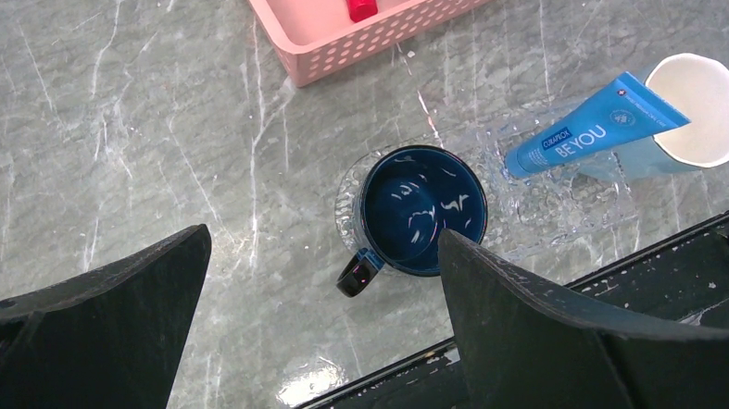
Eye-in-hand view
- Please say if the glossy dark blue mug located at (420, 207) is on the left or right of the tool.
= right
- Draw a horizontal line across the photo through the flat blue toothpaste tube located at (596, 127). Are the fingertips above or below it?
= Below
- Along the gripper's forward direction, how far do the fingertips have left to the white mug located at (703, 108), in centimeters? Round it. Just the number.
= 16
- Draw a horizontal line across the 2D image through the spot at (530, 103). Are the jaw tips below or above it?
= Below
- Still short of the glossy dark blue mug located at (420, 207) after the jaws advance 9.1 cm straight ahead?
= Yes
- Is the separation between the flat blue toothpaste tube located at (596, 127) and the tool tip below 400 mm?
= Yes
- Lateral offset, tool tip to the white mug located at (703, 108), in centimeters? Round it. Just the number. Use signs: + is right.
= 28
